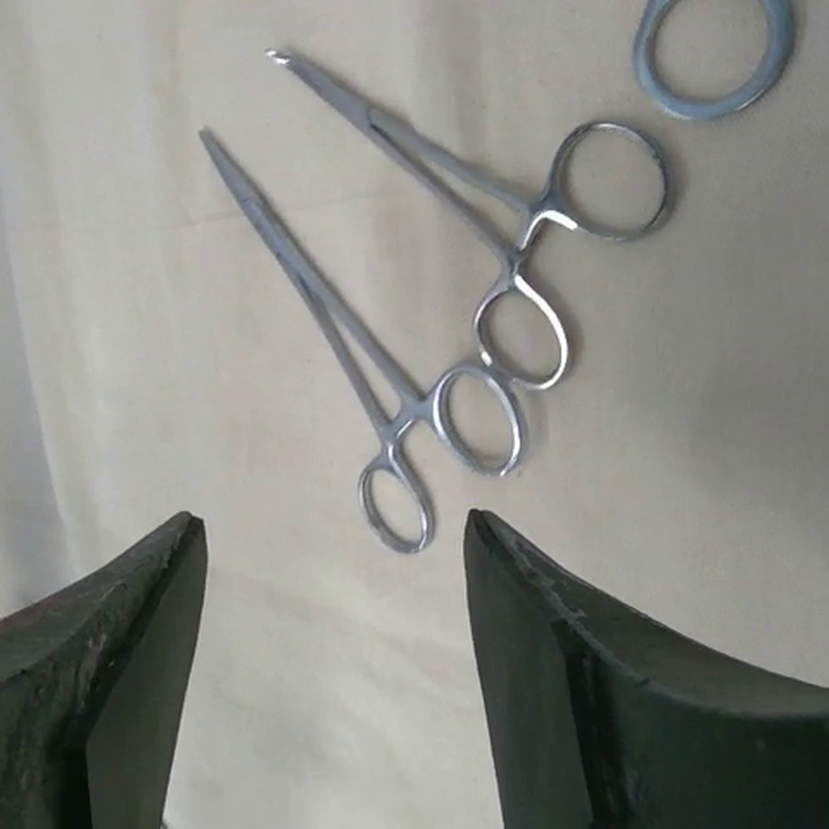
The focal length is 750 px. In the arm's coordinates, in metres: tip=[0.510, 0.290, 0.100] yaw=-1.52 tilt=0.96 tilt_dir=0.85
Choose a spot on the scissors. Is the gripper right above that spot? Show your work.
Scissors: pixel (387, 130)
Going straight down, the gripper lands at: (517, 453)
Gap right in the image ≈ -0.041 m
Gap up in the image ≈ 0.081 m
Image right, in the arm's axes = (cos(yaw), sin(yaw)) = (cos(-1.52), sin(-1.52)) = (0.051, -0.999)
Image up, in the arm's axes = (-sin(yaw), cos(yaw)) = (0.999, 0.051)
Move = gap right × image right + gap up × image up = -0.041 × (0.051, -0.999) + 0.081 × (0.999, 0.051) = (0.079, 0.045) m
New position = tip + move = (0.510, 0.290) + (0.079, 0.045) = (0.589, 0.335) m
Distance to move = √(0.079² + 0.045²) = 0.091 m
Lined up (within 0.02 m)? 0.091 ≥ 0.02, so no
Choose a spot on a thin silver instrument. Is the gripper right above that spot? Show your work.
Thin silver instrument: pixel (696, 111)
Going straight down, the gripper lands at: (517, 453)
Gap right in the image ≈ 0.039 m
Gap up in the image ≈ 0.079 m
Image right, in the arm's axes = (cos(yaw), sin(yaw)) = (cos(-1.52), sin(-1.52)) = (0.051, -0.999)
Image up, in the arm's axes = (-sin(yaw), cos(yaw)) = (0.999, 0.051)
Move = gap right × image right + gap up × image up = 0.039 × (0.051, -0.999) + 0.079 × (0.999, 0.051) = (0.081, -0.035) m
New position = tip + move = (0.510, 0.290) + (0.081, -0.035) = (0.591, 0.255) m
Distance to move = √(0.081² + (-0.035)²) = 0.088 m
Lined up (within 0.02 m)? 0.088 ≥ 0.02, so no
